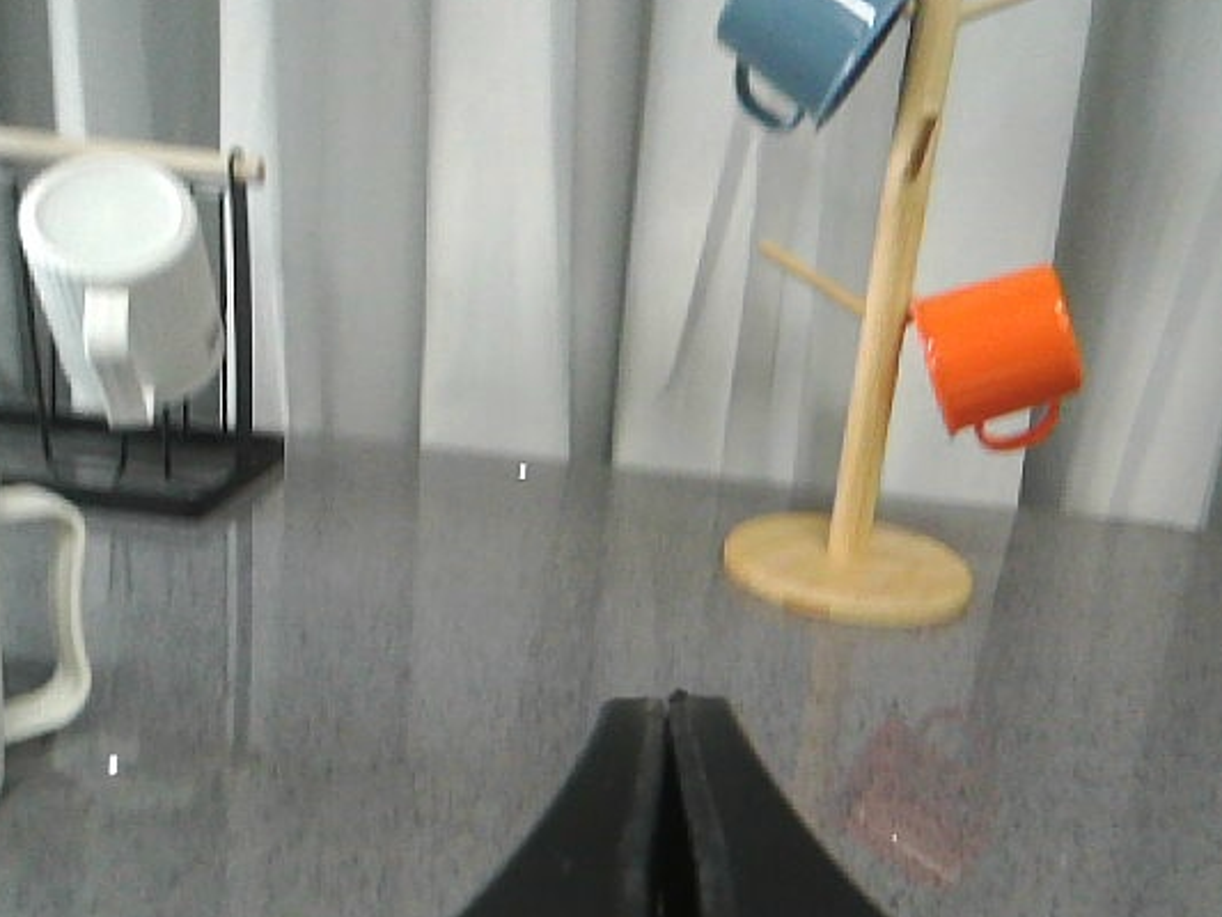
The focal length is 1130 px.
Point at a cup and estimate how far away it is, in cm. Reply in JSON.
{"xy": [106, 218], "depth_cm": 53.7}
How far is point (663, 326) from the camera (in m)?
0.747
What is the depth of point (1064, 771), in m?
0.426
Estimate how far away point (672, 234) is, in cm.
72.8
